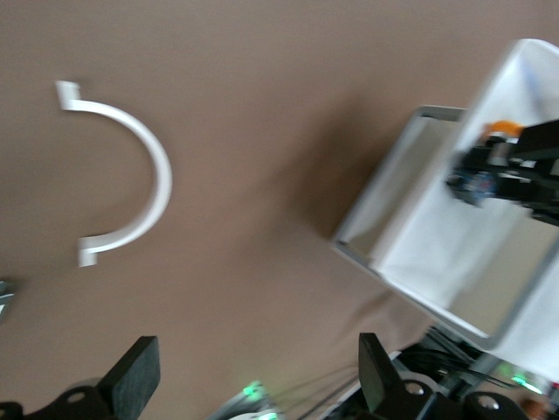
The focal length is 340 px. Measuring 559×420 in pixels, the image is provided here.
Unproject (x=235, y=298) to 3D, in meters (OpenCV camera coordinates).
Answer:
(-0.073, 0.132, 0.526)

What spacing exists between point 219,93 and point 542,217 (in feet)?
1.21

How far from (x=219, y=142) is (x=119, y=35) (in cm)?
15.1

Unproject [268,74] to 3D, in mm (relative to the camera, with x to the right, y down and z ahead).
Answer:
(-17, -174, 421)

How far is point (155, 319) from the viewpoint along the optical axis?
1.536 feet

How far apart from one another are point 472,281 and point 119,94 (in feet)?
1.51

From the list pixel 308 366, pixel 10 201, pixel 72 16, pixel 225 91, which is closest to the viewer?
pixel 72 16

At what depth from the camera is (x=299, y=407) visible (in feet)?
2.37

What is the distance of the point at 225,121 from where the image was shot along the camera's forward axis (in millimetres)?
416

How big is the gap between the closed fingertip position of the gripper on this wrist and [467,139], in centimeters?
29.9

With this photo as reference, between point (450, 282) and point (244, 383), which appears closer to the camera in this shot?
point (450, 282)

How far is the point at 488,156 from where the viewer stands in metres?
0.33

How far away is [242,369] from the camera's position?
591mm

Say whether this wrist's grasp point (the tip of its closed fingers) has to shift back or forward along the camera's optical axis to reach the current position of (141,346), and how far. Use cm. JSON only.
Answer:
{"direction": "back", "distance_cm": 2.8}

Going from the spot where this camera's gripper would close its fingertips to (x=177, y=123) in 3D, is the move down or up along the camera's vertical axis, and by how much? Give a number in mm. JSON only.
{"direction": "up", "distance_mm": 166}

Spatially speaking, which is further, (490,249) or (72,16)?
(490,249)

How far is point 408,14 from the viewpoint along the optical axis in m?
0.49

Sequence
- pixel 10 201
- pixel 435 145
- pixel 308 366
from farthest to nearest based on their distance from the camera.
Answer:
pixel 308 366 > pixel 435 145 > pixel 10 201

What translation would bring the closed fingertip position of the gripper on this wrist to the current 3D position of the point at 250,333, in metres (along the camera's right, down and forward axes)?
(-0.044, 0.140, 0.406)

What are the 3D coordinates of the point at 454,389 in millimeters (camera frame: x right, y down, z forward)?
(744, 758, 1448)

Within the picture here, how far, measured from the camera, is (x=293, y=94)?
17.62 inches

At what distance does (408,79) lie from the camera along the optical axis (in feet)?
1.76

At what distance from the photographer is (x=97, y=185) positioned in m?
0.37

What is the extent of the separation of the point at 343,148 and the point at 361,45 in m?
0.15

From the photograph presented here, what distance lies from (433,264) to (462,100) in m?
0.37

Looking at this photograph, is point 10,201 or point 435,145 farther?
point 435,145

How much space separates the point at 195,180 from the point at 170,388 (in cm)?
33.7
